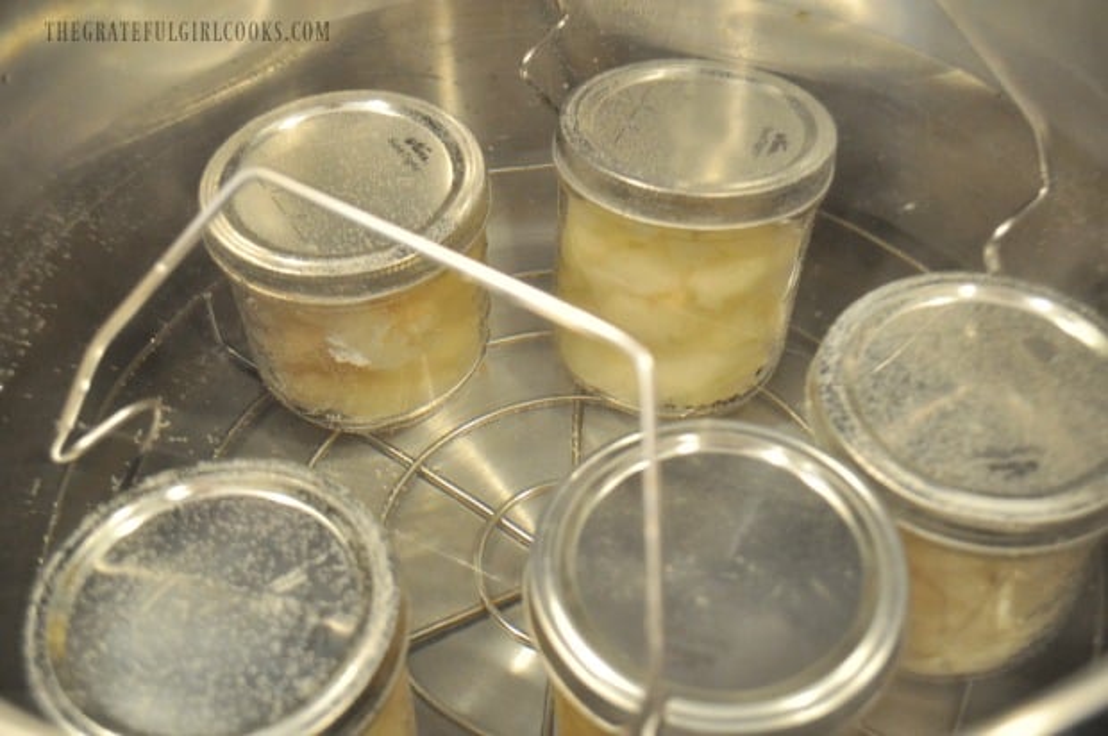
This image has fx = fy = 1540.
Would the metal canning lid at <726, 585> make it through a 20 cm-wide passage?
Yes.
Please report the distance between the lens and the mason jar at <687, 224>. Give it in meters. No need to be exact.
Approx. 0.46 m.
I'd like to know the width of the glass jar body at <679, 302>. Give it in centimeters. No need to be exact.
Approx. 7 cm.
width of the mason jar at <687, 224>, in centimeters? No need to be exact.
Approx. 8 cm.
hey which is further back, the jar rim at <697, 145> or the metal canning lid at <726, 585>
The jar rim.
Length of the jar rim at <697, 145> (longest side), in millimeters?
Approx. 86 mm.
